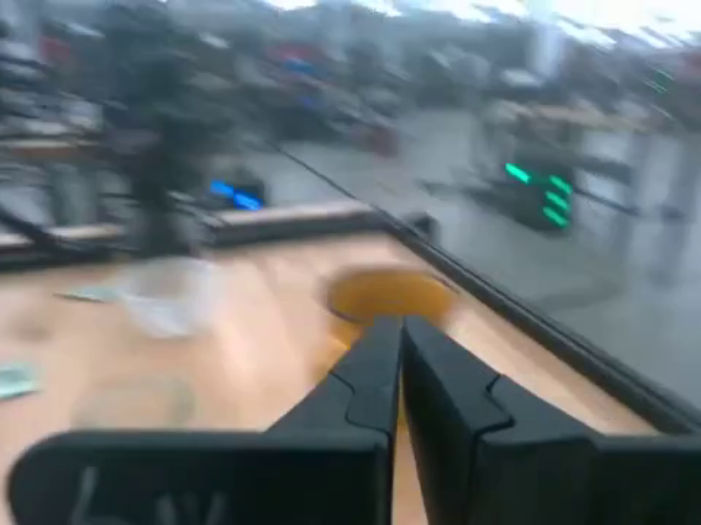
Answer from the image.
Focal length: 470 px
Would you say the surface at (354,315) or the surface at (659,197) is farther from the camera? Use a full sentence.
Depth comparison of the surface at (354,315) and the surface at (659,197): the farther is the surface at (659,197).
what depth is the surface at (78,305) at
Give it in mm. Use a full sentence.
The z-distance from the camera to the surface at (78,305) is 535mm.
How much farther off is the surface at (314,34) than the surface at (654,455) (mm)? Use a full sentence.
Measured from the camera, the surface at (314,34) sits behind the surface at (654,455) by 3843mm.
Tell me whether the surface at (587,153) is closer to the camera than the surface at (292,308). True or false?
false
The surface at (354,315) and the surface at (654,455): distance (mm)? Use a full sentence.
A straight line from the surface at (354,315) to the surface at (654,455) would be 380mm long.
